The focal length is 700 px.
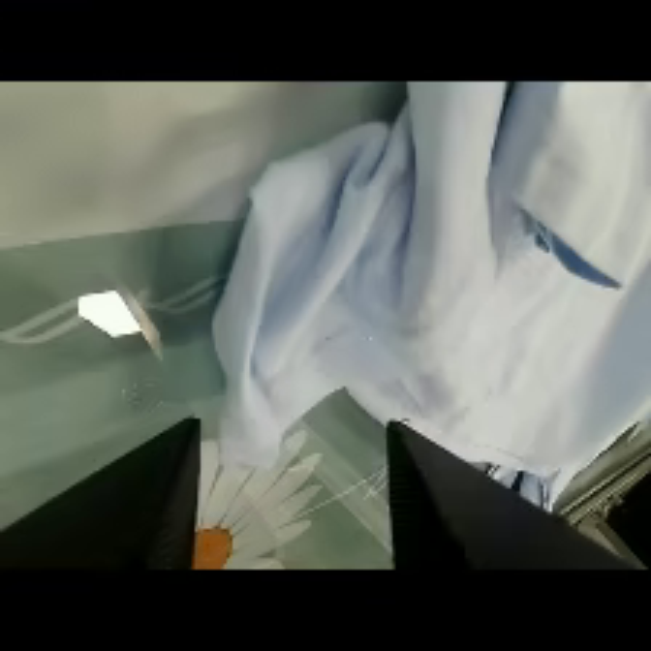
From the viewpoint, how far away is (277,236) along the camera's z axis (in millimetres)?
181

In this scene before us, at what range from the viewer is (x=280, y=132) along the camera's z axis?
0.553 feet

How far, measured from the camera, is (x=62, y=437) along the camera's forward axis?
6.72 inches

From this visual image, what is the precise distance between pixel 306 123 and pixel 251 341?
0.059 metres

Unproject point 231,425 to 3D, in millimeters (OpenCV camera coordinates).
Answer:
(-22, 27, 211)

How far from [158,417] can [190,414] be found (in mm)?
11

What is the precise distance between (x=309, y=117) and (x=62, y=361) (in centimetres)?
8.3

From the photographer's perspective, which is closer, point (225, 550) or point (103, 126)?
point (103, 126)

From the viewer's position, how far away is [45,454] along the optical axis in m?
0.170

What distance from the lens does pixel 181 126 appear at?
0.150 metres

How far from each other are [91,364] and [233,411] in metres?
0.053

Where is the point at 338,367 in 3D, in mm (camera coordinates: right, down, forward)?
(12, 10, 230)

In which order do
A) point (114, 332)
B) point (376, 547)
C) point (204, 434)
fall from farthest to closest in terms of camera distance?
point (376, 547) > point (204, 434) > point (114, 332)

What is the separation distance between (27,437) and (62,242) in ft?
0.161

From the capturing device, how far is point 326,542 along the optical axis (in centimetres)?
30.2

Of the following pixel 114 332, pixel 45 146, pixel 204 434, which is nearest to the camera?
pixel 45 146

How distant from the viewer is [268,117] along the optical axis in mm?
164

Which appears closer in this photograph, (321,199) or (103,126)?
(103,126)

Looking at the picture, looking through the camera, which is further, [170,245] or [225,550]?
[225,550]

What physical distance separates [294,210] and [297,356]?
2.02 inches

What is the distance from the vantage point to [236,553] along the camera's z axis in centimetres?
25.5

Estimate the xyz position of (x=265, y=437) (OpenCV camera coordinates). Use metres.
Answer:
(-0.012, 0.032, 0.221)

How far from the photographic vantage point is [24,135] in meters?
0.130
